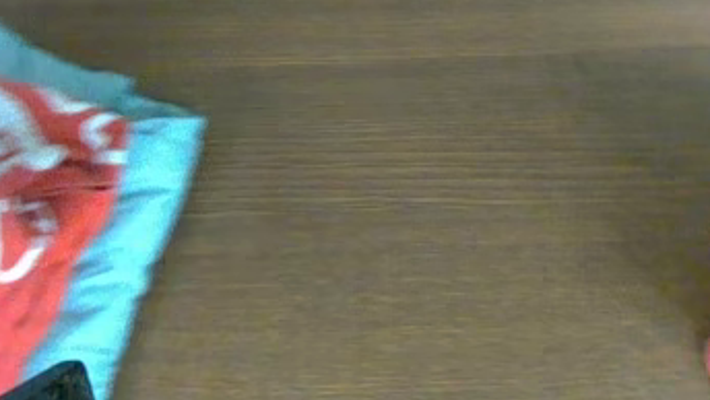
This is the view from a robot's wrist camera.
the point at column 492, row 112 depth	424 mm.
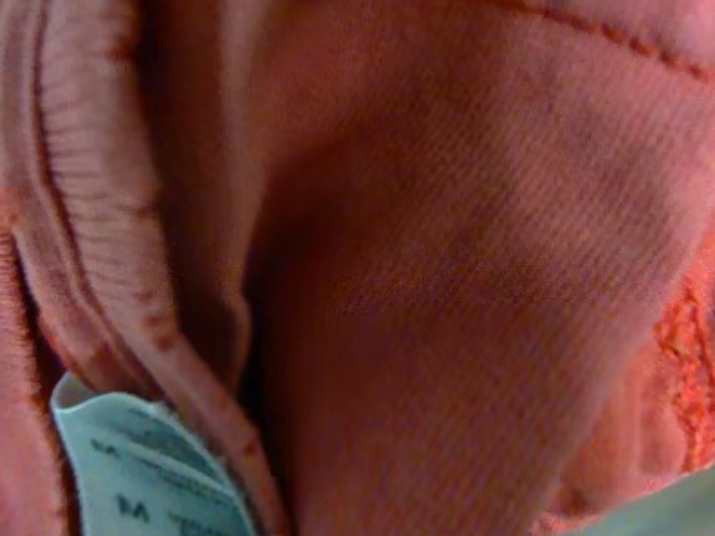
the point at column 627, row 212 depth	74 mm.
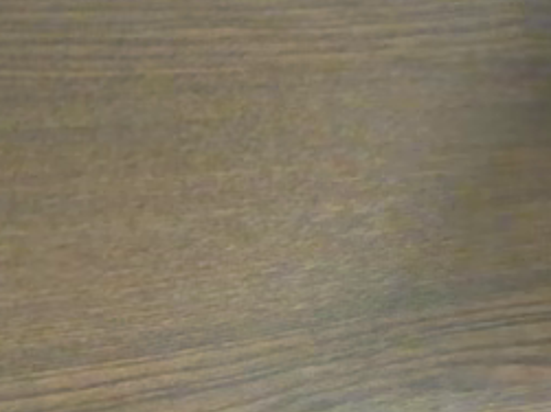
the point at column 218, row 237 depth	339 mm.
